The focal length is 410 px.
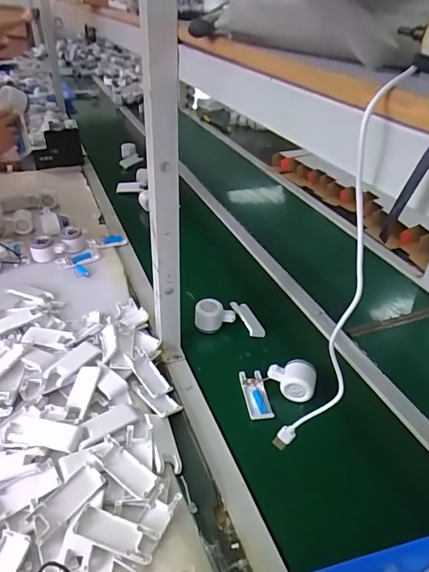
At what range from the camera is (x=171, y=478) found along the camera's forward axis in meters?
0.588

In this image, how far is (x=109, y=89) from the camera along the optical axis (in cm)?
243.7

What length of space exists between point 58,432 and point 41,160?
44.45 inches

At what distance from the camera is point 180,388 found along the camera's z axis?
73.6 centimetres

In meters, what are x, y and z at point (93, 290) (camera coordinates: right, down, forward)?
(-0.278, 0.010, 0.947)

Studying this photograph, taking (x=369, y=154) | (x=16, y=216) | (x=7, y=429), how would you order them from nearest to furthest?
(x=369, y=154), (x=7, y=429), (x=16, y=216)

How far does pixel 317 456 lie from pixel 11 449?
50.9 cm

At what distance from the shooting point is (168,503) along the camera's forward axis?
0.550 metres

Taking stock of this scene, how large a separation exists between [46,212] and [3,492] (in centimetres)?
77.7

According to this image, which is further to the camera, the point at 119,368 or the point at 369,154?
the point at 119,368

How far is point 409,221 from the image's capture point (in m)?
1.194

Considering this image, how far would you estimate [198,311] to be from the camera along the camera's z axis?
85.4 cm

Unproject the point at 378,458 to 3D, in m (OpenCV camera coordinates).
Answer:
(0.288, 0.303, 0.730)

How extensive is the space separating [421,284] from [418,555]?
70.4 centimetres

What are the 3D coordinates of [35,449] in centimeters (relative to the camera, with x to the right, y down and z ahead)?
(-25.1, 23.0, 58.2)

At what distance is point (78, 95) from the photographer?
2.556m

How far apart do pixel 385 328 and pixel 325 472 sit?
0.353 metres

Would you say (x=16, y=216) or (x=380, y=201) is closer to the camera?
(x=16, y=216)

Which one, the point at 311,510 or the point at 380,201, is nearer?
the point at 311,510

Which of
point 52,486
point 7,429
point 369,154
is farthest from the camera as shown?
point 7,429

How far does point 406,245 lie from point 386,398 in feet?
2.003

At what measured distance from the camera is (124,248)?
3.555 ft

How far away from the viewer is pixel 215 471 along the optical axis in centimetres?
62.8
